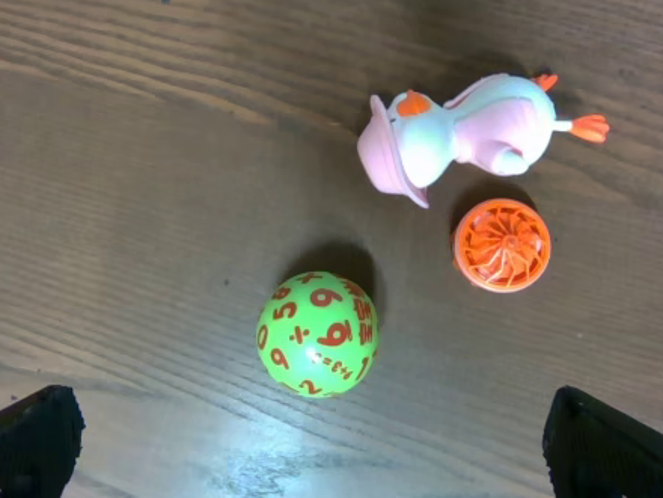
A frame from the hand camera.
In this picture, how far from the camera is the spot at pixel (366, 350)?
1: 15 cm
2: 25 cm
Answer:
2
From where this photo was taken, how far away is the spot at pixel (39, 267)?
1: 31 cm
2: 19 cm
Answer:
1
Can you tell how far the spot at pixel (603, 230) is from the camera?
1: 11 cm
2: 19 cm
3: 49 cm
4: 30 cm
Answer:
4
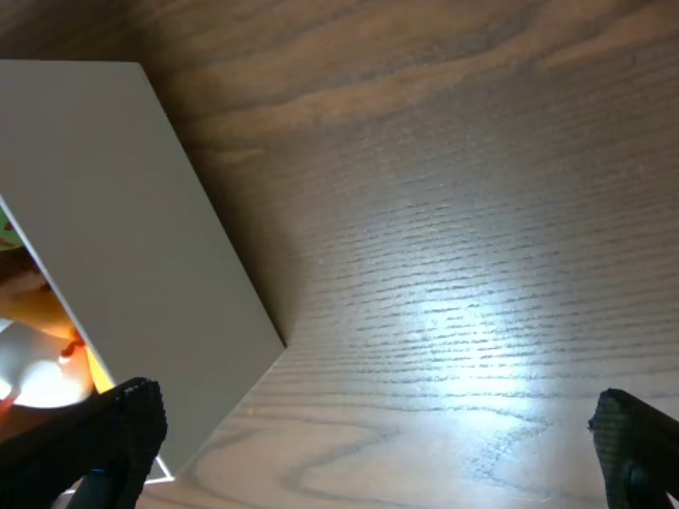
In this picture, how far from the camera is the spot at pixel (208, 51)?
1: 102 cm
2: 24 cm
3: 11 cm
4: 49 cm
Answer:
2
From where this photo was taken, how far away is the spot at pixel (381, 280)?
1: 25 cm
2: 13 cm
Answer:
1
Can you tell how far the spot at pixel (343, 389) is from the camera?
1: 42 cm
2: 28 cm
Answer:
2
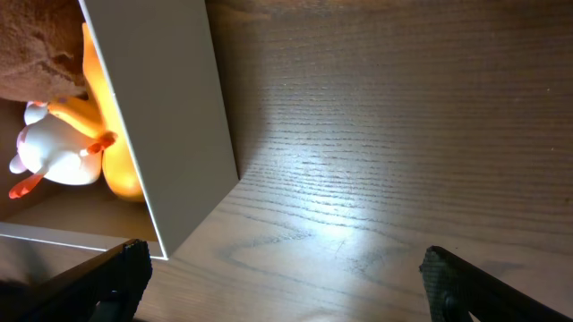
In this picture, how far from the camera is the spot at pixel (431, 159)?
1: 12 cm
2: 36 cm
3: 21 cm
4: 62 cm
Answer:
3
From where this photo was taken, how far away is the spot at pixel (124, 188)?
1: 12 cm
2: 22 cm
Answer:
2
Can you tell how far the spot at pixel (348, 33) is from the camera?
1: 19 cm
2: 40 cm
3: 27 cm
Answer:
1
